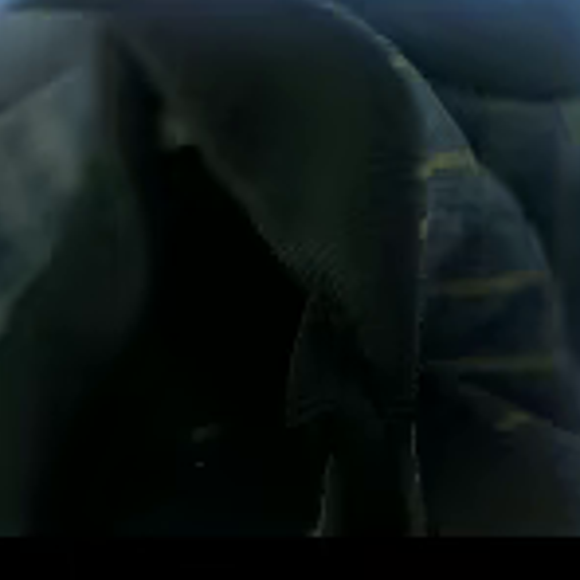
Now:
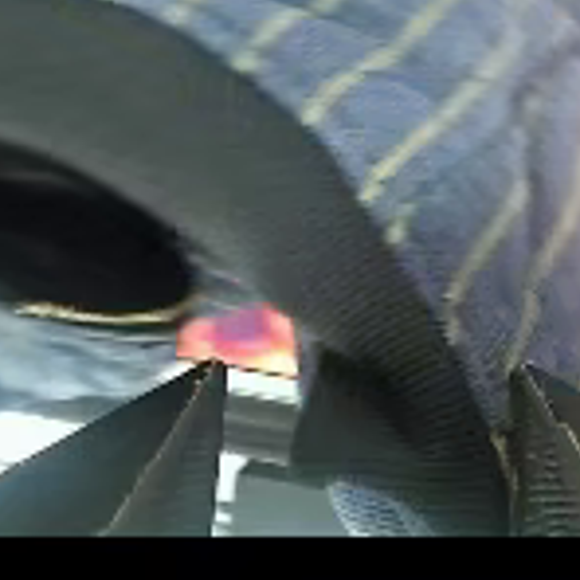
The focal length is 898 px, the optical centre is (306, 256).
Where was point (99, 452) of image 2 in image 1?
on the gripper
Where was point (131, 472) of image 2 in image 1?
on the gripper
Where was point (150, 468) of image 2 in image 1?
on the gripper
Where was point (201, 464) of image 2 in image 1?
on the gripper
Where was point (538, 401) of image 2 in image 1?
on the gripper
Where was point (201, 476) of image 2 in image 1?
on the gripper
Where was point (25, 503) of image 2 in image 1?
on the gripper
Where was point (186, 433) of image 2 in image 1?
on the gripper
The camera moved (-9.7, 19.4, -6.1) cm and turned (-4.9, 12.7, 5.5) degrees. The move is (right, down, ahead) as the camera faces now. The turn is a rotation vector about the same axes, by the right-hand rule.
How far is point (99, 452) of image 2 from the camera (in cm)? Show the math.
Match in image 1: it moves with the camera, so can't triangulate
Depth ≈ 12.1 cm
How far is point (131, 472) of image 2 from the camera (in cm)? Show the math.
Match in image 1: it moves with the camera, so can't triangulate
Depth ≈ 11.8 cm
